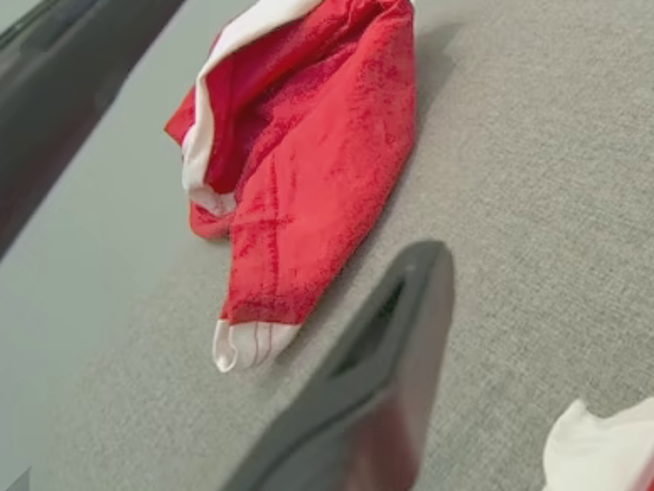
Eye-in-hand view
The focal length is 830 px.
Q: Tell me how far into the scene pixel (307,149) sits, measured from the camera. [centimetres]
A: Pixel (307,149) sits about 39.3 centimetres away.
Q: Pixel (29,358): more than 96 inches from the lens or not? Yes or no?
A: No
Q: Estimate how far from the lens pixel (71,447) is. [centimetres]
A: It's 46.3 centimetres away.
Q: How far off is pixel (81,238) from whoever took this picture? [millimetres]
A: About 1067 millimetres.
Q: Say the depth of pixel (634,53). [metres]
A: Roughly 0.329 metres.
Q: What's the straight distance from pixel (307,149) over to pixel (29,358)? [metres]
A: Close to 0.772 metres.
